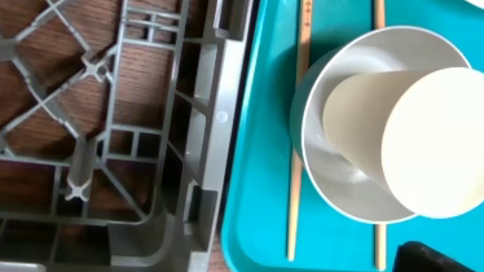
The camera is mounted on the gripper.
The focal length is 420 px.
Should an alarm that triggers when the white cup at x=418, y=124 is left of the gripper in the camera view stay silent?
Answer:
yes
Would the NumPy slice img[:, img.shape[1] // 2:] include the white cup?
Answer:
yes
